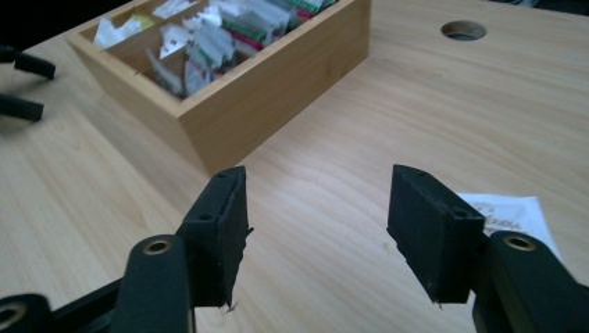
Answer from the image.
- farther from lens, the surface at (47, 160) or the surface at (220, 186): surface at (47, 160)
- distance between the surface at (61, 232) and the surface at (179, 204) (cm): 10.0
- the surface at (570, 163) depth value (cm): 22.8
